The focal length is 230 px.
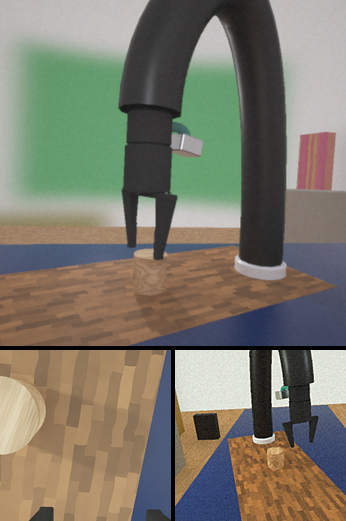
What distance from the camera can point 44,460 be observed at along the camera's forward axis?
0.20 m

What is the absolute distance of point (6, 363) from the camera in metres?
0.19

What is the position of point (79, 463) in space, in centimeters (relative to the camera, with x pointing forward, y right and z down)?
(20.6, -0.5, 2.5)

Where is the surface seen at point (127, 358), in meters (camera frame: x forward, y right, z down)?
(0.193, 0.035, -0.064)

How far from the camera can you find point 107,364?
19.2 cm

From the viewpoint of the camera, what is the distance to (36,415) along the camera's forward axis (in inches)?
5.71

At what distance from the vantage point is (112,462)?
0.21 meters

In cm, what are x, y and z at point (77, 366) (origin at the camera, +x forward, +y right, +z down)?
(19.1, -0.7, -5.7)

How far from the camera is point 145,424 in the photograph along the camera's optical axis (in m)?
0.20

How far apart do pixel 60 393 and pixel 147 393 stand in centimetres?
7.3

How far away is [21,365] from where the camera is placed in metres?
0.19

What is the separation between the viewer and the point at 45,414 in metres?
0.19

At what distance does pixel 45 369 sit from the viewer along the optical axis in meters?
0.19

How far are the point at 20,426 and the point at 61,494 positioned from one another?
3.56 inches
